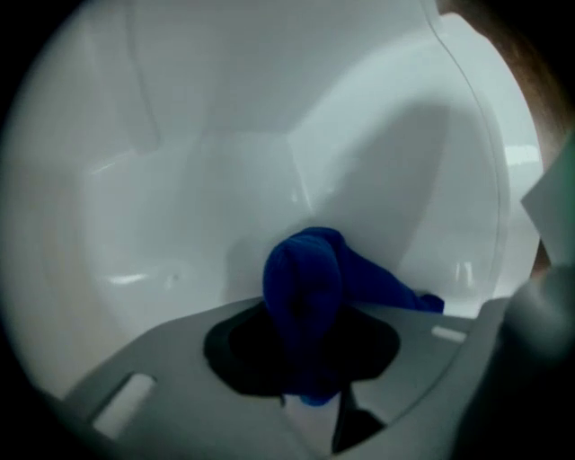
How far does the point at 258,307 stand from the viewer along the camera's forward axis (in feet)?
0.269

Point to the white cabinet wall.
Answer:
(206,181)

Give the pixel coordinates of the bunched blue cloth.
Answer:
[310, 278]
